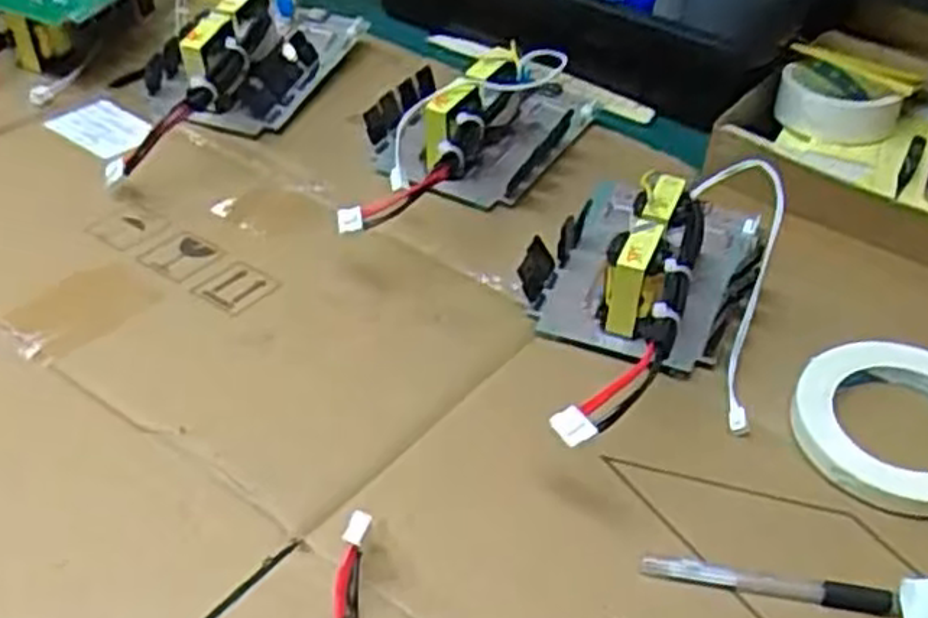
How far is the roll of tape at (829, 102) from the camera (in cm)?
68.1
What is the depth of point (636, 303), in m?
0.52
